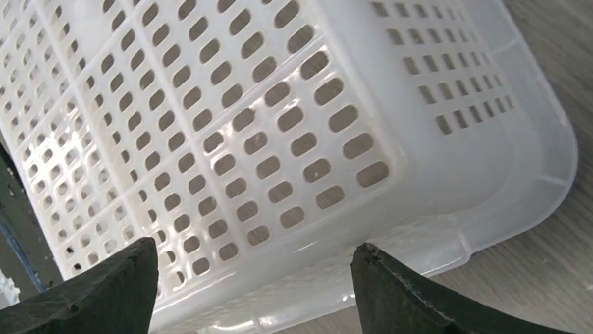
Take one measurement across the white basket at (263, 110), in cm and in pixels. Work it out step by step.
Actual size ≈ 27.2 cm
Edges: (10, 149), (576, 149)
Apparent size = 576 - 10 = 566 px
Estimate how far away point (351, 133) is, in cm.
12.5
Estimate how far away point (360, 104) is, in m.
0.12
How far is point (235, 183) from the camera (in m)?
0.15
